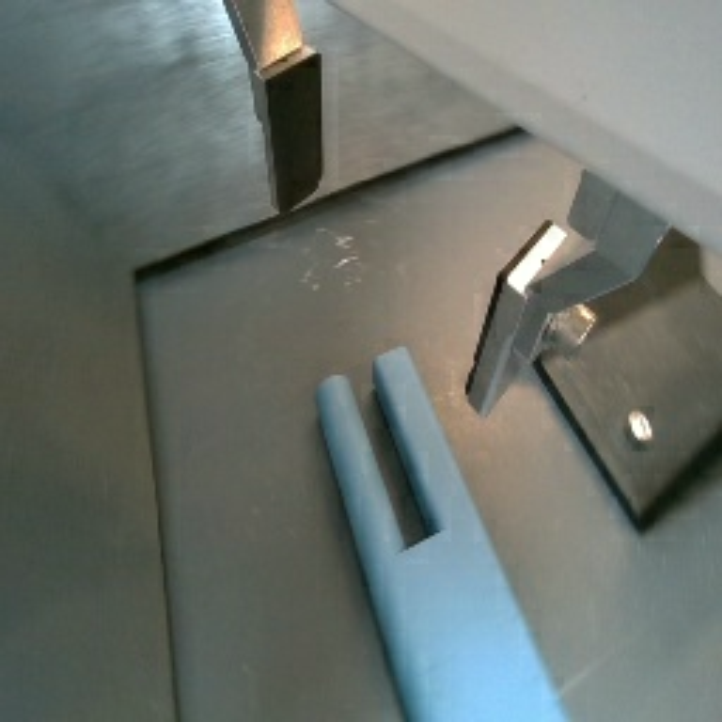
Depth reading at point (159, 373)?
About 254 mm.
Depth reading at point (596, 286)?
About 95 mm.
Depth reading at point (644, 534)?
About 202 mm.
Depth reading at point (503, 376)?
About 125 mm.
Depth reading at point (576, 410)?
About 226 mm.
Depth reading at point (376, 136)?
About 311 mm.
